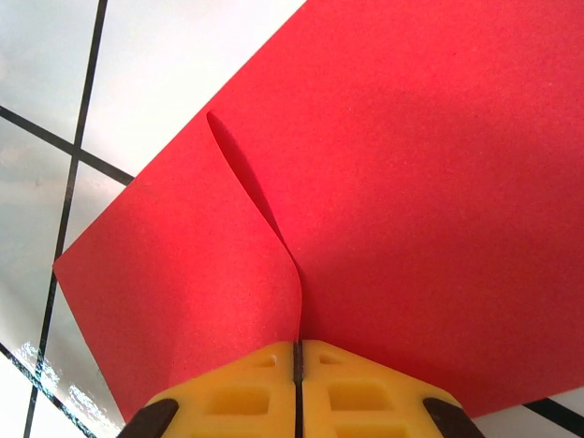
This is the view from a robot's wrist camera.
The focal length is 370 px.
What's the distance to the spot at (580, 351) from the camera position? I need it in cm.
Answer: 6.8 cm from the camera.
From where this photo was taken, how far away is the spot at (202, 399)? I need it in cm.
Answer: The camera is 6.4 cm from the spot at (202, 399).
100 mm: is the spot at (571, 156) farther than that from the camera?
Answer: no
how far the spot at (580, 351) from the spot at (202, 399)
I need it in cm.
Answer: Just about 7.0 cm.
